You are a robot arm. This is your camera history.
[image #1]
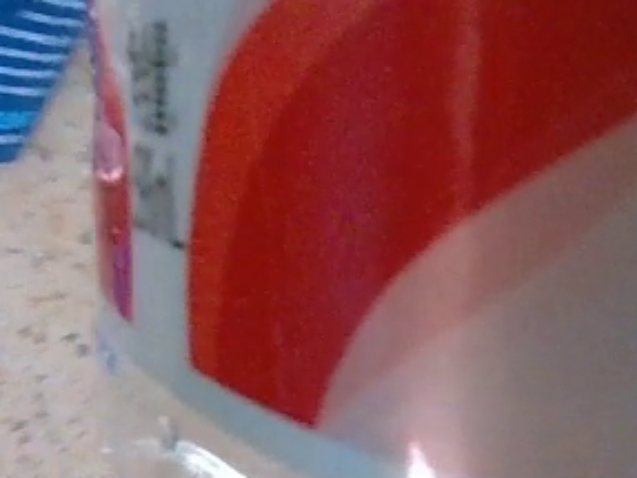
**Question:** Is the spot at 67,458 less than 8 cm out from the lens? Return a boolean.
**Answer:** False

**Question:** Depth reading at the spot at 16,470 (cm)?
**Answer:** Roughly 18.0 cm.

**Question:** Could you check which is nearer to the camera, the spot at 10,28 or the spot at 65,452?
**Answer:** The spot at 10,28.

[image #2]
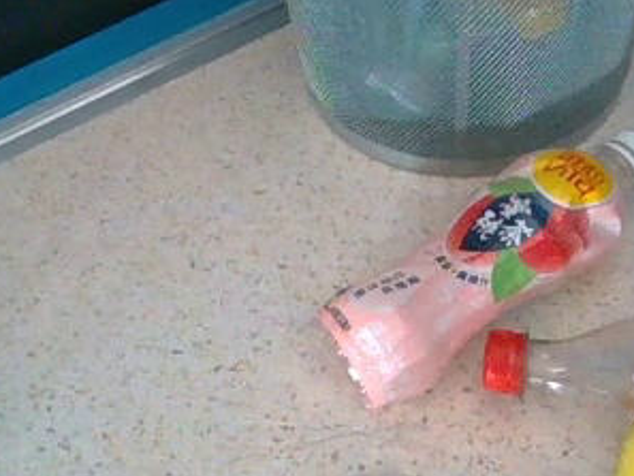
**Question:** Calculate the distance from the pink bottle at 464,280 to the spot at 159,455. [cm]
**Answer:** Roughly 18.0 cm.

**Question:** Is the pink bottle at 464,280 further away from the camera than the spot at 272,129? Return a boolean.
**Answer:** False

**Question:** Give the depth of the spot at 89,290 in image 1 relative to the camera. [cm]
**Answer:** Roughly 17.1 cm.

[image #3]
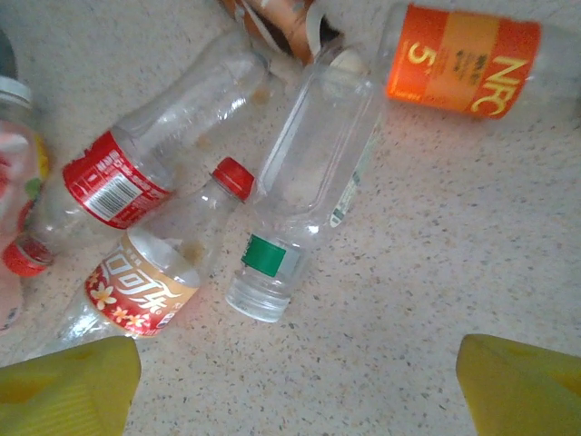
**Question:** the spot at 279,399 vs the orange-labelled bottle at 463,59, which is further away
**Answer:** The spot at 279,399.

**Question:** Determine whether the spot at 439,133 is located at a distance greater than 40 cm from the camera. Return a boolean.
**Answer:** False

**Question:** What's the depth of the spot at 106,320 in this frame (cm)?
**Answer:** Roughly 21.8 cm.

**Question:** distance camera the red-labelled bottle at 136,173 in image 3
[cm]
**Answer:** Roughly 23.8 cm.

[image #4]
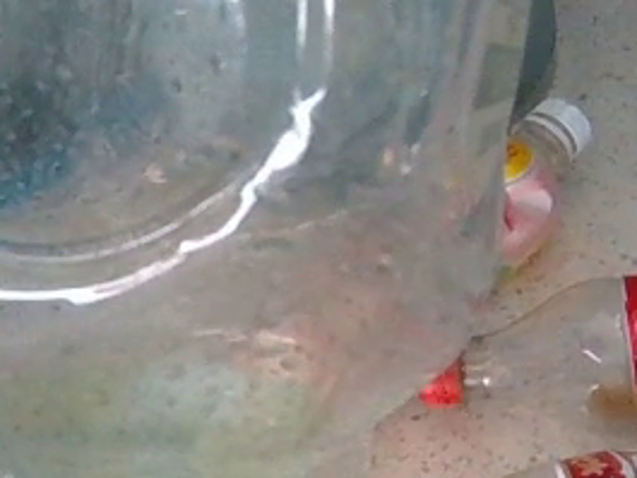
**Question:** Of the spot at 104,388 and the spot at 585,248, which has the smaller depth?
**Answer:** The spot at 104,388.

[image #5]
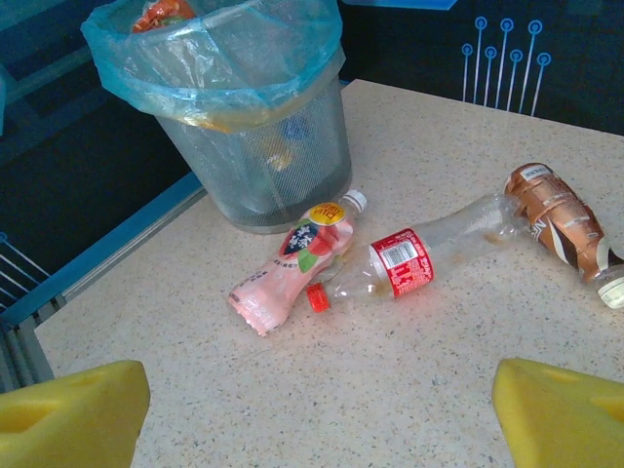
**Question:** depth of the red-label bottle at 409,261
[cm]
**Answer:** Roughly 38.1 cm.

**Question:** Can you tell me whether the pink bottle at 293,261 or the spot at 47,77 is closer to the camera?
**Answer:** The pink bottle at 293,261.

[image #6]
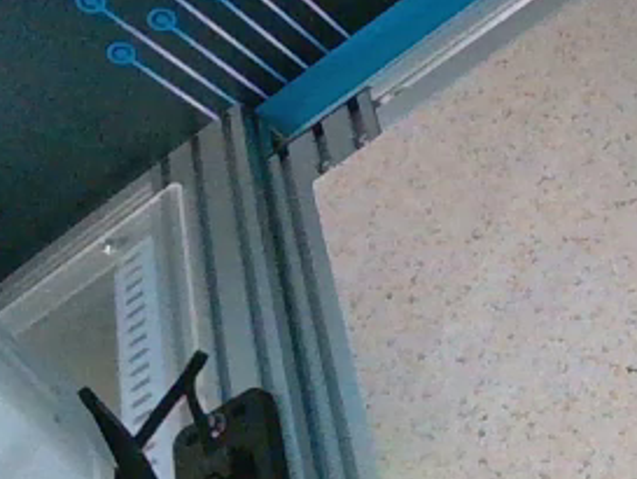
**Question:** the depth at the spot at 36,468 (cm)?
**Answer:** Roughly 33.2 cm.

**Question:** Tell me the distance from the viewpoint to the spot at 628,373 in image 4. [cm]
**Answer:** Roughly 36.8 cm.

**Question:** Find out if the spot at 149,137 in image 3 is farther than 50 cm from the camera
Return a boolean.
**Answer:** False

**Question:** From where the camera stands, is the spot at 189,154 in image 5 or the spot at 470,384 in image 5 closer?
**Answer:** The spot at 470,384 in image 5.

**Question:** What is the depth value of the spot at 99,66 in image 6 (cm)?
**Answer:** Roughly 60.2 cm.

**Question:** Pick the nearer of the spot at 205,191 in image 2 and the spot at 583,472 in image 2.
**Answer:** The spot at 583,472 in image 2.

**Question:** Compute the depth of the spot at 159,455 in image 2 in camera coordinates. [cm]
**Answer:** Roughly 43.9 cm.

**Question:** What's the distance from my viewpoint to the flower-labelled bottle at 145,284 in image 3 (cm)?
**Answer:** Roughly 21.8 cm.

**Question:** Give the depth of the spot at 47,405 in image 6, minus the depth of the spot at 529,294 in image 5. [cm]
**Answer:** -5.2 cm.

